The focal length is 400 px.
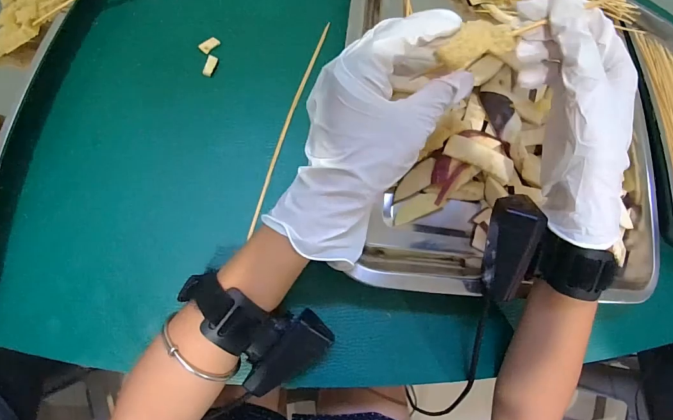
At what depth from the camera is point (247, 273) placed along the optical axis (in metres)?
0.231

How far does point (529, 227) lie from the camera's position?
22.5cm

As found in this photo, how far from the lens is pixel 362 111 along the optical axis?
206mm

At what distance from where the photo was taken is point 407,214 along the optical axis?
318mm

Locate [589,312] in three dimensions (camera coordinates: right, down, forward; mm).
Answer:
(184, 72, 237)

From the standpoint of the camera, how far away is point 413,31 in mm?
198

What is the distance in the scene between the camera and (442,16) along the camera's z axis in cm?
20.5

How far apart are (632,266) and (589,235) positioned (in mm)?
208

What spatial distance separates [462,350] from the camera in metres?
0.309

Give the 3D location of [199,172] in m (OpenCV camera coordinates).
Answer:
(-0.113, -0.032, 0.313)

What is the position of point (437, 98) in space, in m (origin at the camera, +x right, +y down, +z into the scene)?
(0.058, -0.065, 0.217)

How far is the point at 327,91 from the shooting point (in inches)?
8.17

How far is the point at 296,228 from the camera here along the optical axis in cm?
22.4
